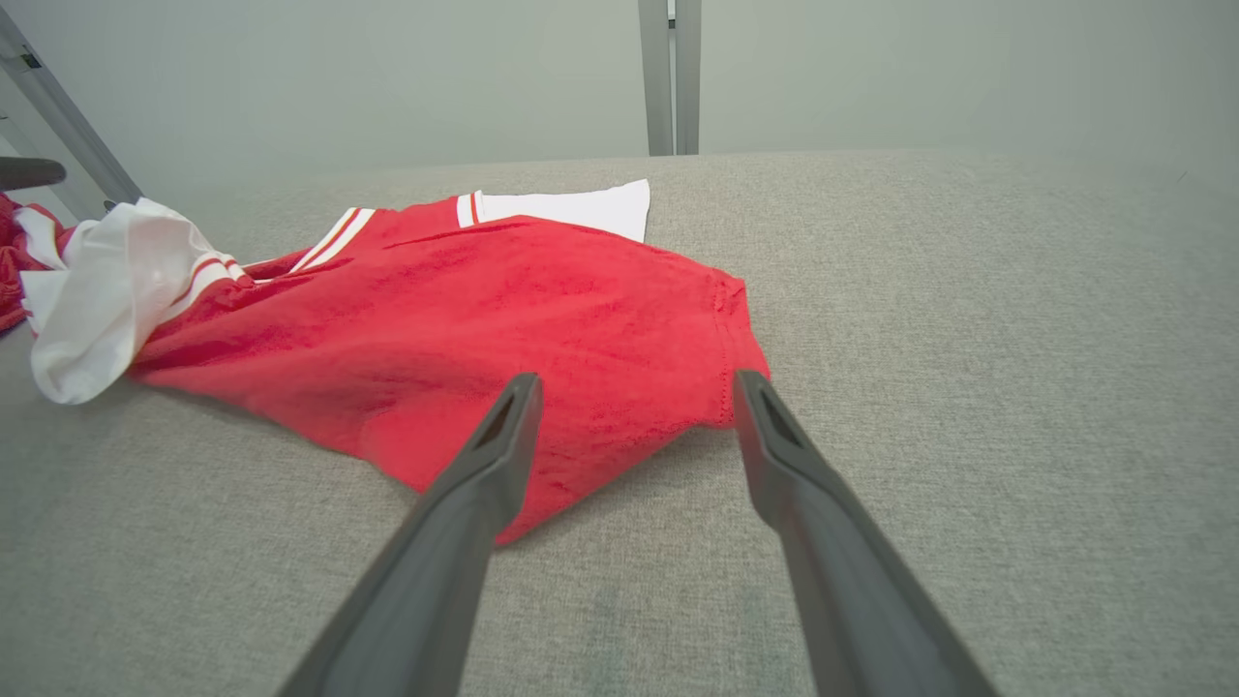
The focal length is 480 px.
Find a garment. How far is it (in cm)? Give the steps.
Pixel: (363, 337)
Endpoints: (399, 479), (516, 216)
Apparent size = √((516 - 399)² + (479 - 216)²) = 288 px
Real size ≈ 12.3 cm
Depth = focal length × real size / apparent size = 480 × 12.3 / 288 = 20.5 cm
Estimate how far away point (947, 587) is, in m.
0.154
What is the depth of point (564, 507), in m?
0.169
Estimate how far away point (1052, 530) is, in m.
0.162
